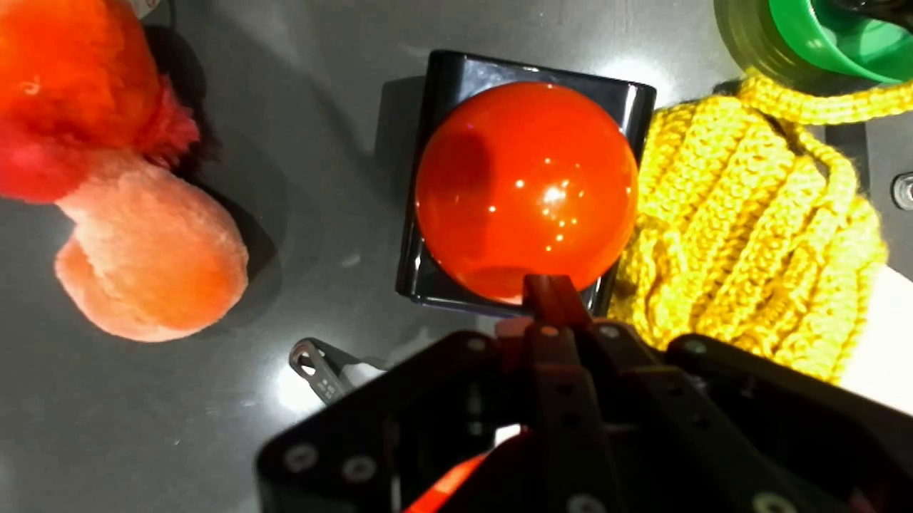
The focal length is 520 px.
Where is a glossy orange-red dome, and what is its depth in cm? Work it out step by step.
Position in the image: (528, 180)
Endpoints: (416, 214), (635, 167)
Span in the image = sqrt((635 - 416)^2 + (214 - 167)^2) = 224 px
Physical span: about 8.3 cm
Distance from the camera = focal length * physical span / span in the image = 520 * 8.3 / 224 = 19.3 cm
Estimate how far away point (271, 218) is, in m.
0.304
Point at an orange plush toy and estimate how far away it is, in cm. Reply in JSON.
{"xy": [96, 125], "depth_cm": 23.3}
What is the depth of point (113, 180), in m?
0.240
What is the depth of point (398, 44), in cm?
28.3
